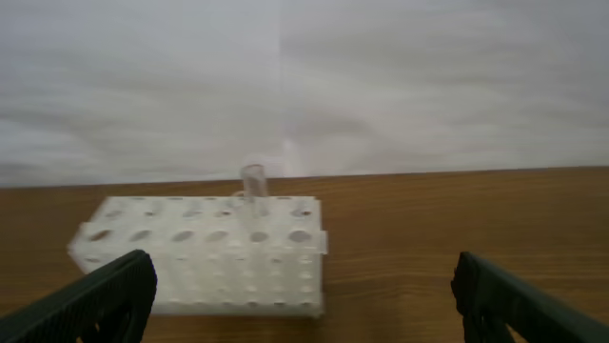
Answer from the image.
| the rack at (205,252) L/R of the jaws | left |
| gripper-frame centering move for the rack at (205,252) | 7.6 centimeters left; 8.9 centimeters down |
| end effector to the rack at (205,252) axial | 10.4 centimeters |
